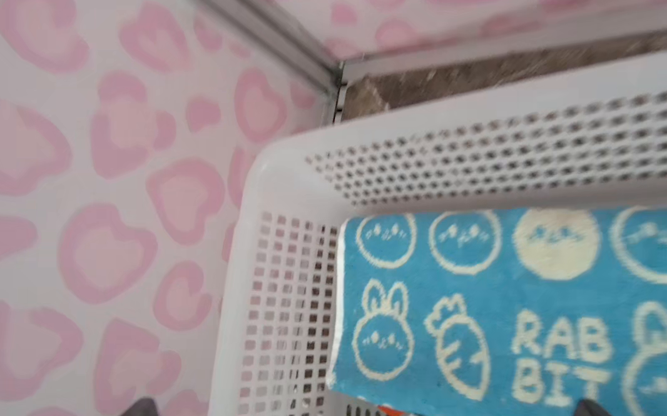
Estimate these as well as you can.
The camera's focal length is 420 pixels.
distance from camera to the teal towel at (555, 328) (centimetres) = 25
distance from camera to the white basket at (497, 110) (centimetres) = 24
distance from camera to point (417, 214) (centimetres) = 32
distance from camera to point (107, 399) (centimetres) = 35
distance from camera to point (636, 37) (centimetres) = 29
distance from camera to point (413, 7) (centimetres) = 37
